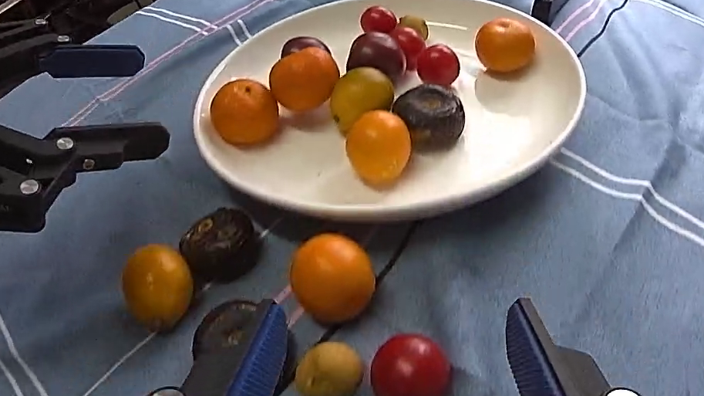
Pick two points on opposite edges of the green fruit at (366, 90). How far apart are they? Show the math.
True size ≈ 4.0 cm
Opposite edges: (330, 111), (389, 78)
Size in pixels = √((389 - 330)² + (111 - 78)²) = 68 px
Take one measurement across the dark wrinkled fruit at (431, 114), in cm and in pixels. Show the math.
True size ≈ 4.2 cm
Opposite edges: (415, 87), (450, 146)
Size in pixels = √((450 - 415)² + (146 - 87)²) = 69 px
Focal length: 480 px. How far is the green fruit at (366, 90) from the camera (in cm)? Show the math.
Depth = focal length · true size / size in pixels = 480 · 4.0 / 68 = 28.2 cm
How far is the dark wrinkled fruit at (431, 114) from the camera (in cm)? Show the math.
Depth = focal length · true size / size in pixels = 480 · 4.2 / 69 = 29.2 cm
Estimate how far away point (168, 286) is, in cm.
19.8
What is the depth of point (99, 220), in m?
0.266
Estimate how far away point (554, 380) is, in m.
0.084
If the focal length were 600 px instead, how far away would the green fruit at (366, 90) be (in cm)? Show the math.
Depth = focal length · true size / size in pixels = 600 · 4.0 / 68 = 35.3 cm
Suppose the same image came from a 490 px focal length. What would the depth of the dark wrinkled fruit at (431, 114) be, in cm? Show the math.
Depth = focal length · true size / size in pixels = 490 · 4.2 / 69 = 29.8 cm
